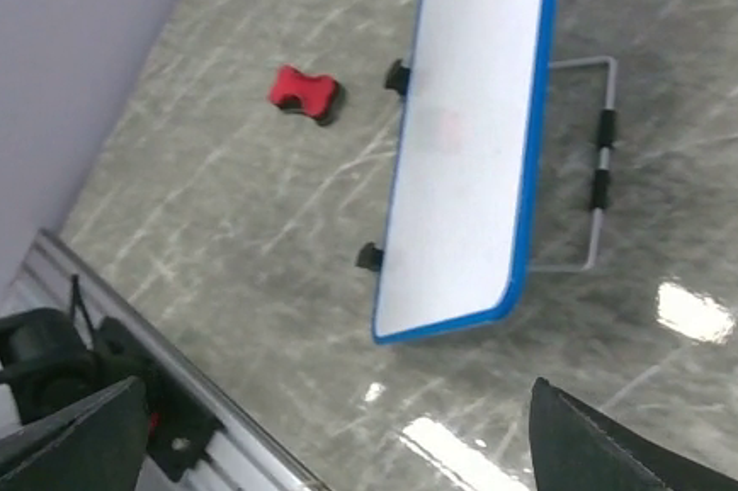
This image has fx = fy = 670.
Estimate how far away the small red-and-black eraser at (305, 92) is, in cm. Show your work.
Real size ≈ 6.3 cm
Edge pixels: (276, 82), (340, 105)
Size in the image = √((340 − 276)² + (105 − 82)²) = 68 px
Distance from the camera = focal length × real size ÷ size in the image = 670 × 6.3 ÷ 68 = 62.1 cm
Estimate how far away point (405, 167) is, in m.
0.48
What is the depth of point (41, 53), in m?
0.71
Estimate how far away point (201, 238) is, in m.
0.64
